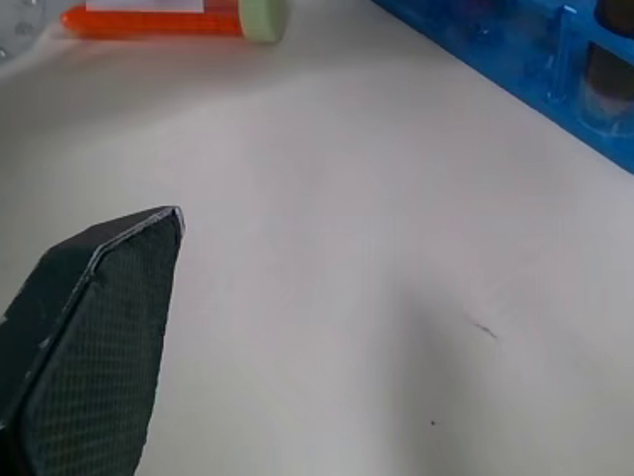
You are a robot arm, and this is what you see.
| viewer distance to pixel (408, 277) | 20.2 cm |
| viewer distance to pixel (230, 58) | 29.6 cm |
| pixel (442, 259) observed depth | 20.7 cm |
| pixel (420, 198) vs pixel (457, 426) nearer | pixel (457, 426) |
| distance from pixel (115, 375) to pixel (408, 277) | 13.6 cm |
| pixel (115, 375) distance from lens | 7.6 cm |
